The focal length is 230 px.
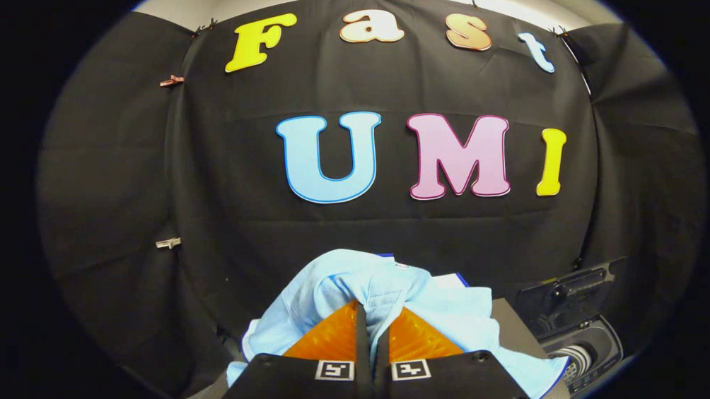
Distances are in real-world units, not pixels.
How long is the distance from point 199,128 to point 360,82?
58.5 cm

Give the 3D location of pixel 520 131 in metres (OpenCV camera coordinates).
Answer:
(0.557, -0.267, 0.590)

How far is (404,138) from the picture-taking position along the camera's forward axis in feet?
2.084

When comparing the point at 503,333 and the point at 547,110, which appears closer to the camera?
the point at 503,333

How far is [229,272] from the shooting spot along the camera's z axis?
760 mm

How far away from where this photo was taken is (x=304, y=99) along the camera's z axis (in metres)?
0.626

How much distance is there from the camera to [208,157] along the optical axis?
0.661 m

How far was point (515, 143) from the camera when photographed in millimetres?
601

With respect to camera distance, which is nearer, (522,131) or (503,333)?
(503,333)

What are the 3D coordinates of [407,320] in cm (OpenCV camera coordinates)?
(2.7, 7.6, 10.5)

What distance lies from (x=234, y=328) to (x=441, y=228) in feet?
3.299

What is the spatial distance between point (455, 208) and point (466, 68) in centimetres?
55.0

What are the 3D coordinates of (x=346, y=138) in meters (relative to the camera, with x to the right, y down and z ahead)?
(-0.028, -0.206, 0.645)

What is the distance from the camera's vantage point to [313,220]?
2.296 ft

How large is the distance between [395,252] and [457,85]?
2.155ft

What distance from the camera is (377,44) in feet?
1.871

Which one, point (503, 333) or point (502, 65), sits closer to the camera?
point (503, 333)

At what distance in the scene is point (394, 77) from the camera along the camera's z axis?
596 mm

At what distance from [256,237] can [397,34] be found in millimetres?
928

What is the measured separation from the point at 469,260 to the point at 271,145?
79.3cm

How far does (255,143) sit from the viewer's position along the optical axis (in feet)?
2.169
